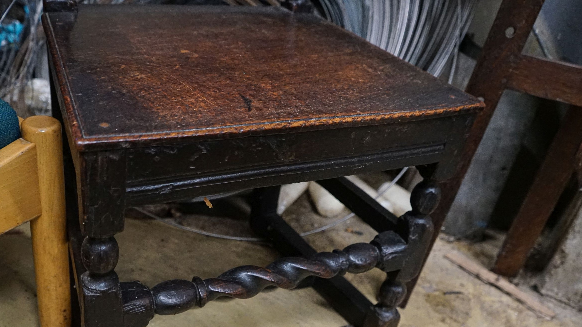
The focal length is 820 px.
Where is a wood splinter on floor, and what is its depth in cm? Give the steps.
Pixel: (500, 284)
Edge pixels: (446, 253), (554, 316)
Apparent size = sqrt((554 - 446)^2 + (316 - 253)^2) = 125 px
Actual size ≈ 19.8 cm
Depth = focal length * actual size / apparent size = 820 * 19.8 / 125 = 129.9 cm
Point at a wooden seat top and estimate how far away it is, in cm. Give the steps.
Pixel: (227, 76)
Edge pixels: (56, 67), (479, 103)
Apparent size = sqrt((479 - 56)^2 + (103 - 67)^2) = 425 px
Actual size ≈ 46.2 cm
Depth = focal length * actual size / apparent size = 820 * 46.2 / 425 = 89.1 cm
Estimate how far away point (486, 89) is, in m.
1.057
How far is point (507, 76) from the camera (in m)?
1.042
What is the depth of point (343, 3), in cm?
124.2
